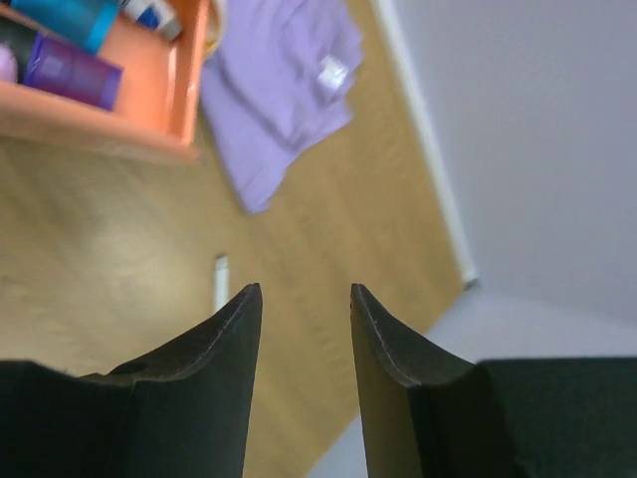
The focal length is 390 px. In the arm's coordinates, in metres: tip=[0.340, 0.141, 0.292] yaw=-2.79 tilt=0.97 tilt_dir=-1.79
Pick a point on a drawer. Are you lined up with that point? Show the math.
Drawer: pixel (149, 95)
Where the gripper would land if it went straight down: (132, 241)
Gap right in the image ≈ -0.028 m (measured in the arm's xy plane; from this camera angle, the point appears right of the landing spot)
Gap up in the image ≈ 0.089 m
Image right, in the arm's axes = (cos(yaw), sin(yaw)) = (cos(-2.79), sin(-2.79)) = (-0.939, -0.344)
Image up, in the arm's axes = (-sin(yaw), cos(yaw)) = (0.344, -0.939)
Move = gap right × image right + gap up × image up = -0.028 × (-0.939, -0.344) + 0.089 × (0.344, -0.939) = (0.057, -0.074) m
Target = tip + move = (0.340, 0.141) + (0.057, -0.074) = (0.397, 0.067) m
Length of the move = √(0.057² + (-0.074)²) = 0.093 m
Lined up (within 0.02 m)? 0.093 ≥ 0.02, so no
